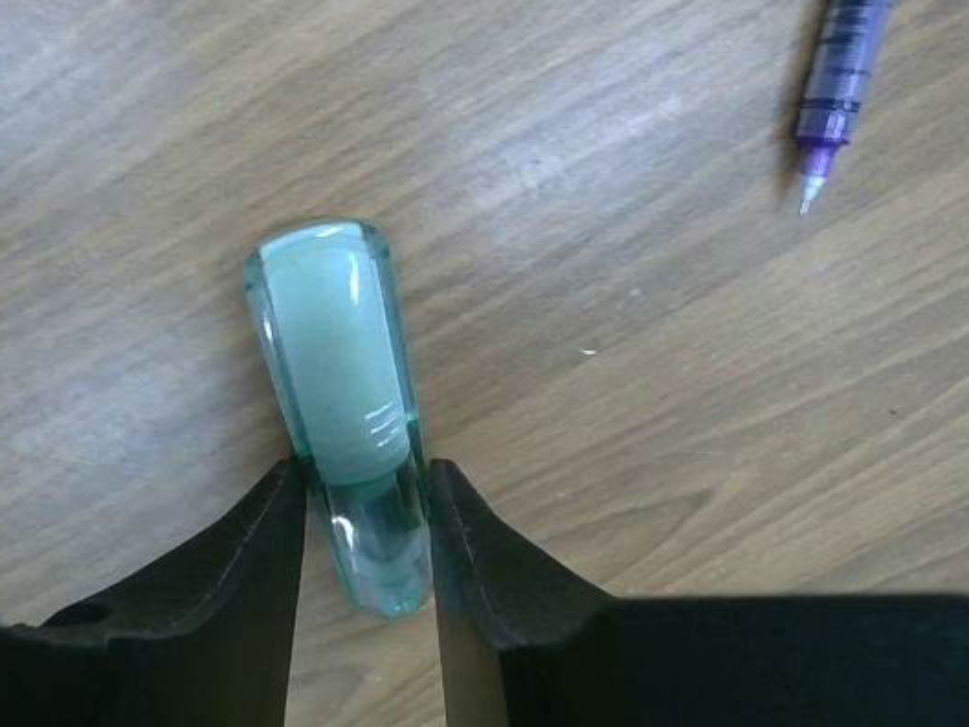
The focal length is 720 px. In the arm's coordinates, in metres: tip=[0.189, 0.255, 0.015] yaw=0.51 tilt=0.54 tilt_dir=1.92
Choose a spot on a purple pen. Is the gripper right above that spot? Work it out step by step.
Purple pen: pixel (852, 46)
Where the gripper would land: (364, 475)
Error right in the picture ≈ 0.089 m
Error up in the picture ≈ 0.082 m
Picture right, in the arm's axes = (cos(yaw), sin(yaw)) = (cos(0.51), sin(0.51)) = (0.873, 0.488)
Picture up, in the arm's axes = (-sin(yaw), cos(yaw)) = (-0.488, 0.873)
Move = error right · picture right + error up · picture up = 0.089 · (0.873, 0.488) + 0.082 · (-0.488, 0.873) = (0.038, 0.115) m
Goal = tip + move = (0.189, 0.255) + (0.038, 0.115) = (0.227, 0.370) m
Distance to move = √(0.038² + 0.115²) = 0.121 m
Lined up (within 0.02 m)? 0.121 ≥ 0.02, so no
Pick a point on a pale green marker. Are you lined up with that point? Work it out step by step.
Pale green marker: pixel (334, 368)
Where the gripper would land: (364, 475)
Error right in the picture ≈ -0.005 m
Error up in the picture ≈ 0.027 m
Picture right, in the arm's axes = (cos(yaw), sin(yaw)) = (cos(0.51), sin(0.51)) = (0.873, 0.488)
Picture up, in the arm's axes = (-sin(yaw), cos(yaw)) = (-0.488, 0.873)
Move = error right · picture right + error up · picture up = -0.005 · (0.873, 0.488) + 0.027 · (-0.488, 0.873) = (-0.018, 0.021) m
Goal = tip + move = (0.189, 0.255) + (-0.018, 0.021) = (0.171, 0.276) m
Distance to move = √((-0.018)² + 0.021²) = 0.028 m
Lined up (within 0.02 m)? 0.028 ≥ 0.02, so no
